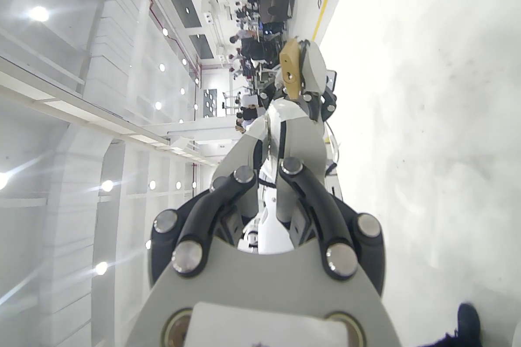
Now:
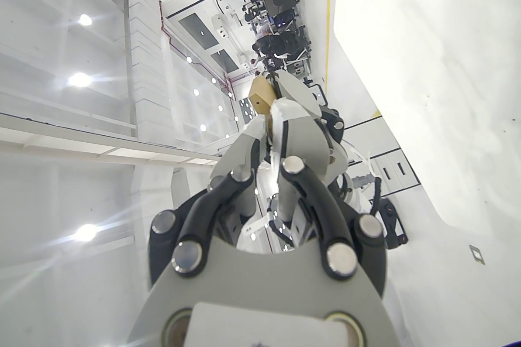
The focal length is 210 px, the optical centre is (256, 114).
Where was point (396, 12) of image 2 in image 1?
[357, 75]
